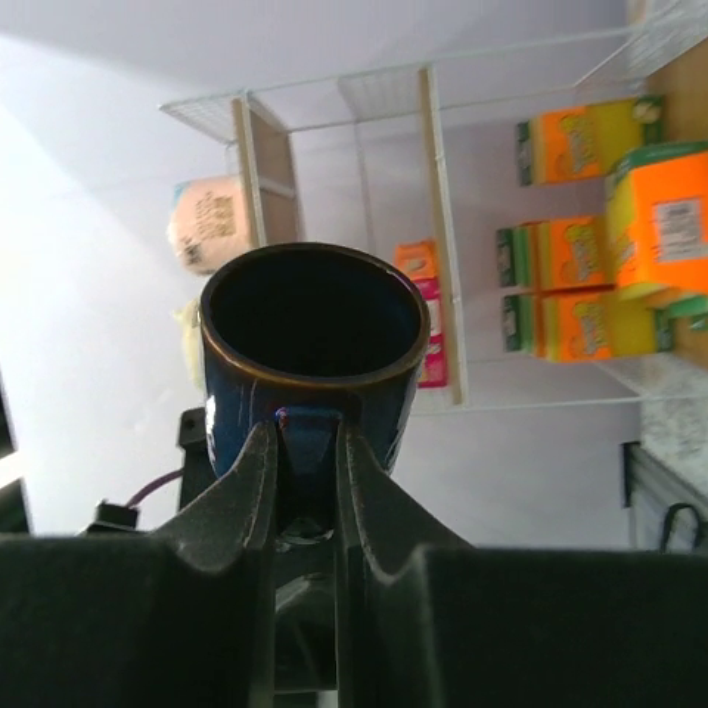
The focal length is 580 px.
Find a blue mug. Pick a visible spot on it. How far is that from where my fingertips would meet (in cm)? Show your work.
Where the fingertips would meet: at (310, 435), depth ≈ 14.9 cm
Blue mug: at (313, 328), depth ≈ 19.1 cm
Forward = object depth − fingertip depth = 19.1 − 14.9 = 4.2 cm
Right of the fingertips ≈ 0.0 cm
Down from the fingertips ≈ -3.0 cm
Total distance = √(forward² + right² + down²) = √(4.2² + 0.0² + (-3.0)²) = 5.2 cm
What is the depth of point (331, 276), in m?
0.182
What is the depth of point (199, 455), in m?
0.324
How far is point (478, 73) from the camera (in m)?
0.698
